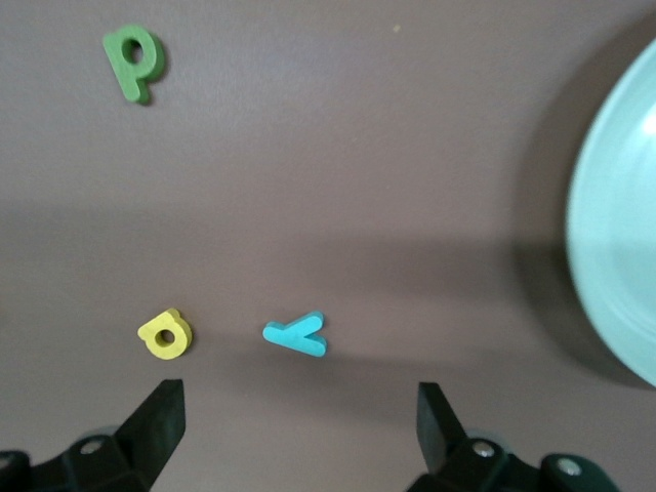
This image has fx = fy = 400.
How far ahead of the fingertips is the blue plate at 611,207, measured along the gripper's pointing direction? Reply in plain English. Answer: Projected onto the approach axis, the distance from the fingertips to the blue plate at 611,207 comes to 33 millimeters.
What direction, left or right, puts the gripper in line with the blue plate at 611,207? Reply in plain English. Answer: Aligning the TCP with the blue plate at 611,207 requires a shift to the right.
